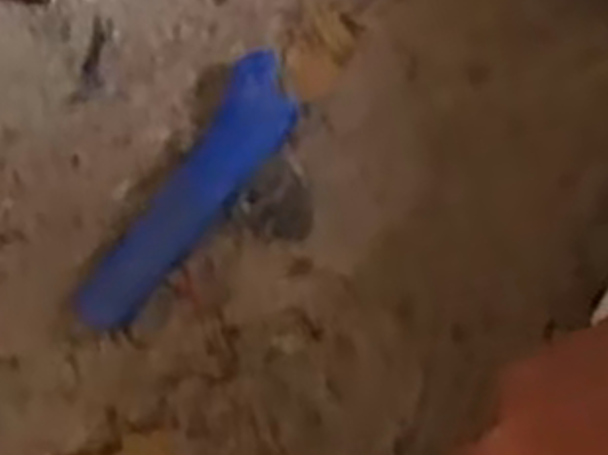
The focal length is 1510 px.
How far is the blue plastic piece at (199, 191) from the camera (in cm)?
59.4
